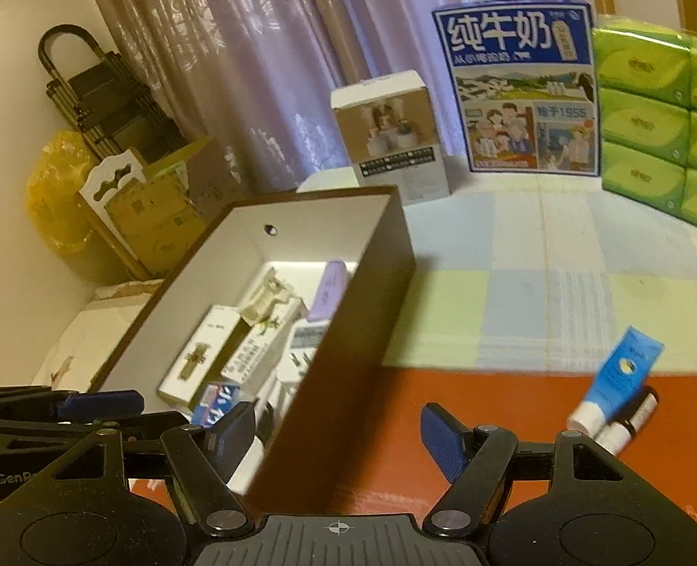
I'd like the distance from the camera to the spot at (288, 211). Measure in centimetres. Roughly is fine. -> 50
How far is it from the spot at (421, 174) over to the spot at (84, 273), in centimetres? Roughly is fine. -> 155
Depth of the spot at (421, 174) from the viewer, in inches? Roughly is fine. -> 22
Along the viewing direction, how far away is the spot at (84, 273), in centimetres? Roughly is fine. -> 142
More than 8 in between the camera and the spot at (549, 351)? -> yes
